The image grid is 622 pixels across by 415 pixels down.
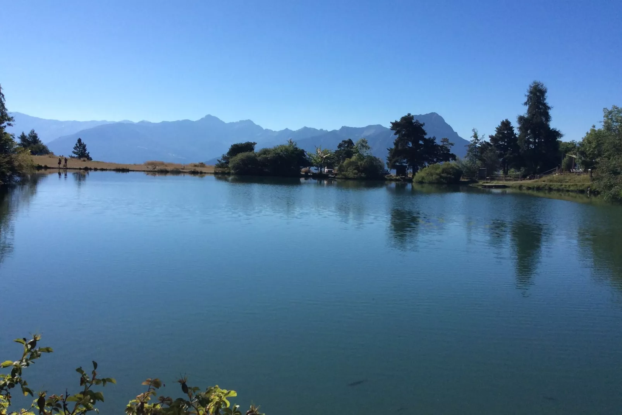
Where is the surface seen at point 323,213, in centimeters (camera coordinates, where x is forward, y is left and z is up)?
(2684, -74, -38)

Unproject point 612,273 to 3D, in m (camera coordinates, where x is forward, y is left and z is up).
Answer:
(14.16, -9.42, -2.06)

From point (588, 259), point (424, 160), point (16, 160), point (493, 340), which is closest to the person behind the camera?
point (493, 340)

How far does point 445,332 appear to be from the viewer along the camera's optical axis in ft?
28.7

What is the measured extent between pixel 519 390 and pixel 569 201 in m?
39.1

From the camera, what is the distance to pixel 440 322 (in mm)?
9305

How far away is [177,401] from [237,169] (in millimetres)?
72712

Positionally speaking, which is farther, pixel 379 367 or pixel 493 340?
pixel 493 340

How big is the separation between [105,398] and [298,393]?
8.48ft

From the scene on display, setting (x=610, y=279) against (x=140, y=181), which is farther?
(x=140, y=181)

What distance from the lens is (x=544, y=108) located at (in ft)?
225

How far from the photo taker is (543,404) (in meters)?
6.31

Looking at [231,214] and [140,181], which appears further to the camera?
[140,181]

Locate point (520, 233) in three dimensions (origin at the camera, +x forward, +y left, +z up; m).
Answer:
(21.64, -10.00, -1.25)

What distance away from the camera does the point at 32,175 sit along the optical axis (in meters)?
51.2

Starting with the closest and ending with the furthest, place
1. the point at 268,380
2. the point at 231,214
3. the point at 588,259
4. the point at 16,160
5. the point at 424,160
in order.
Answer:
the point at 268,380
the point at 588,259
the point at 231,214
the point at 16,160
the point at 424,160

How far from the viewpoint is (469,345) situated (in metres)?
8.20

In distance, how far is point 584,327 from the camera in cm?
948

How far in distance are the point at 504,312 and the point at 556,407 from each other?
4040 millimetres

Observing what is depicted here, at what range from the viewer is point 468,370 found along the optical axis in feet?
23.7

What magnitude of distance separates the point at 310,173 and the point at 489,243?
61560mm

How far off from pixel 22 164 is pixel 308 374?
118 ft

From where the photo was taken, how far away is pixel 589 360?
7848mm
